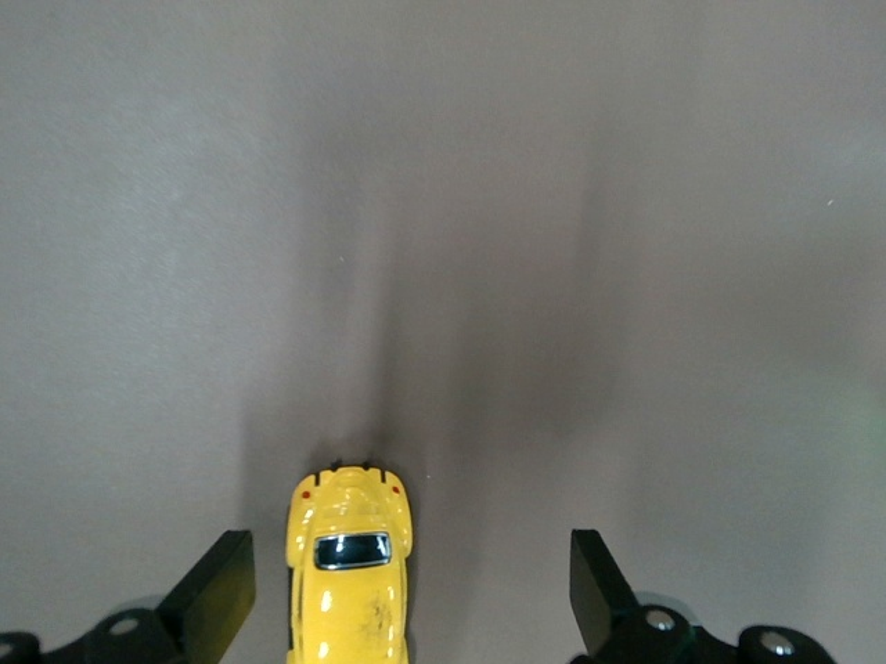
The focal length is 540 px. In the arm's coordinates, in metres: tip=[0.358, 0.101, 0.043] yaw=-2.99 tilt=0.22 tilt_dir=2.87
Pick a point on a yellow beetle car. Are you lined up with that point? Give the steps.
Yellow beetle car: pixel (349, 529)
Where the gripper would land: (398, 481)
Error right in the image ≈ -0.019 m
Error up in the image ≈ -0.007 m
Image right, in the arm's axes = (cos(yaw), sin(yaw)) = (cos(-2.99), sin(-2.99)) = (-0.989, -0.151)
Image up, in the arm's axes = (-sin(yaw), cos(yaw)) = (0.151, -0.989)
Move = error right × image right + error up × image up = -0.019 × (-0.989, -0.151) + (-0.007) × (0.151, -0.989) = (0.018, 0.010) m
Goal = tip + move = (0.358, 0.101) + (0.018, 0.010) = (0.376, 0.111) m
Distance to move = √(0.018² + 0.010²) = 0.021 m
Lined up (within 0.02 m)? 0.021 ≥ 0.02, so no
